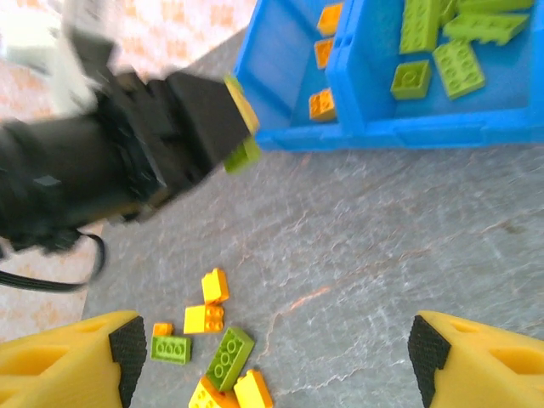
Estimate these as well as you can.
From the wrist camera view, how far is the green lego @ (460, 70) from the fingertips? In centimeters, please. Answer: 34.3 centimeters
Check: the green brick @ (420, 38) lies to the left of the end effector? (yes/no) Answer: no
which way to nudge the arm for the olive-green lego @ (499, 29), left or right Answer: right
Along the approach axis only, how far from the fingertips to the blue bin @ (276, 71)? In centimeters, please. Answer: 40.7 centimeters
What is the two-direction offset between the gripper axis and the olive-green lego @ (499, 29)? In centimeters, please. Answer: right by 20.9 centimeters / up by 8.2 centimeters
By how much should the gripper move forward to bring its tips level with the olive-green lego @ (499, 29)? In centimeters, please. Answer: 27.8 centimeters
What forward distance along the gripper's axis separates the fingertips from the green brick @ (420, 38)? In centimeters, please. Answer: 32.0 centimeters
